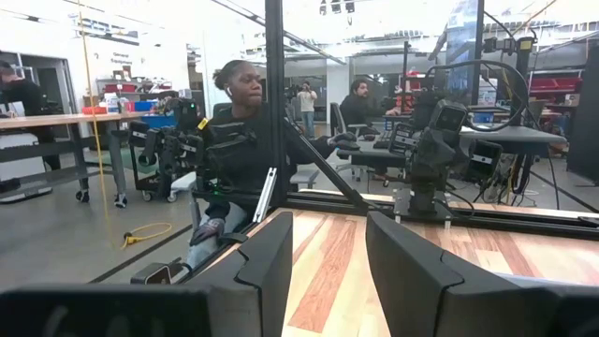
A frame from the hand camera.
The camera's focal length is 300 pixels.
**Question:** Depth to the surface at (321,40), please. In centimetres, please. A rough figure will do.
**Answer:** About 462cm from the camera.

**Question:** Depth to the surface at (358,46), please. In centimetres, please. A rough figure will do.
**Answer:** About 455cm from the camera.

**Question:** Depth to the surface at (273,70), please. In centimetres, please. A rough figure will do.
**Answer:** About 74cm from the camera.

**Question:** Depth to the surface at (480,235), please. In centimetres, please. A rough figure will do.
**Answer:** About 63cm from the camera.

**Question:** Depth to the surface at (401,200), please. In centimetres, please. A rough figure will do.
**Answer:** About 75cm from the camera.

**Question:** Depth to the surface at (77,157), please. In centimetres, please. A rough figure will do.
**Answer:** About 337cm from the camera.

